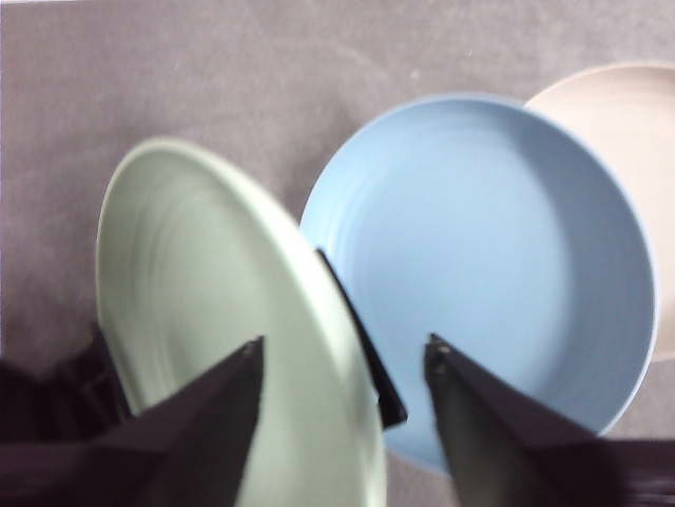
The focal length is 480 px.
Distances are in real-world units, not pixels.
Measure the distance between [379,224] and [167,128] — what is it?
20.3cm

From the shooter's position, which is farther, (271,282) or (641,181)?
(641,181)

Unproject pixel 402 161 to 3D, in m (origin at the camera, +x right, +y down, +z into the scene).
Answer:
(0.033, -0.053, 0.275)

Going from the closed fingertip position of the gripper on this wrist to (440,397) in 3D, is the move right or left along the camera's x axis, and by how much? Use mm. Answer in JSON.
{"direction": "right", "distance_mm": 19}

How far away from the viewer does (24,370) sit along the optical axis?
0.281 metres

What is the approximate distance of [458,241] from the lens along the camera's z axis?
0.893 feet

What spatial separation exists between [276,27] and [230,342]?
1.201ft

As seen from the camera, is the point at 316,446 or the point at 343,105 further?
the point at 343,105

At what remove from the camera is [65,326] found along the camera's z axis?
0.974ft

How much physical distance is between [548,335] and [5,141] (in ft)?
1.236

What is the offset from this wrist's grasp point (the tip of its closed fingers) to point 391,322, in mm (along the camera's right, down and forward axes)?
(29, 16, 164)

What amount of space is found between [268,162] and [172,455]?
35.0cm

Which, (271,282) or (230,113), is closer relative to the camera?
(271,282)

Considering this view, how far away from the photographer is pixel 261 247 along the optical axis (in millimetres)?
174

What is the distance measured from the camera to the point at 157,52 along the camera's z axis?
16.34 inches

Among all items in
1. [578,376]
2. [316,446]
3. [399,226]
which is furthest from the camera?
[399,226]

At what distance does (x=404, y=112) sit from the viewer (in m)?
0.259

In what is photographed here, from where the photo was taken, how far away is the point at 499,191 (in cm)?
25.5

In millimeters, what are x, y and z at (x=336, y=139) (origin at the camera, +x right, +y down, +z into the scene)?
(-7, -100, 418)

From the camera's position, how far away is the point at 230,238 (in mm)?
190

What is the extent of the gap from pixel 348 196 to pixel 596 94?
19.8cm

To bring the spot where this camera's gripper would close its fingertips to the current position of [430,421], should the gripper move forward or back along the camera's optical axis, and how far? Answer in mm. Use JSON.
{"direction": "back", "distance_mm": 36}

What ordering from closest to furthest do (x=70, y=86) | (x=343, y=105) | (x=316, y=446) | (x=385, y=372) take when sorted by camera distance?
(x=316, y=446), (x=385, y=372), (x=70, y=86), (x=343, y=105)

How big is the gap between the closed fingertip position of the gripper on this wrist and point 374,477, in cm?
3.5

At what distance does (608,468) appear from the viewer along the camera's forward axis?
5.5cm

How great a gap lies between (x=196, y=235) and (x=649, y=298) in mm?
194

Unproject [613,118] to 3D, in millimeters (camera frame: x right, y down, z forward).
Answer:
(193, -98, 348)
